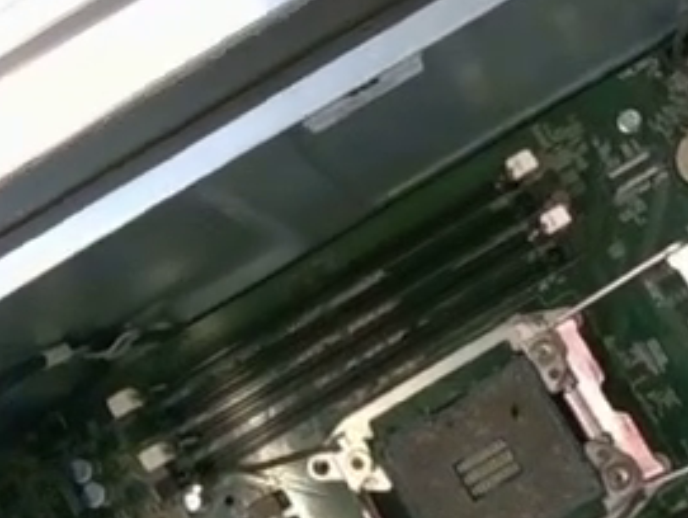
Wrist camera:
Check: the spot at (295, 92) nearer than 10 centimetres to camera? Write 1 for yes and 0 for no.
0
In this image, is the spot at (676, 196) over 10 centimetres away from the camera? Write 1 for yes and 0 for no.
1
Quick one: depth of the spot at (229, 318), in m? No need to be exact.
The camera is 0.34 metres from the spot at (229, 318).
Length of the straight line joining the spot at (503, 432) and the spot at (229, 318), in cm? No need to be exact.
About 10 centimetres, straight-line.
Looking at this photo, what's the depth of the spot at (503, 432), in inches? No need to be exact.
It's about 13 inches away.
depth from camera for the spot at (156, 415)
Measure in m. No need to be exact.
0.33 metres or so.
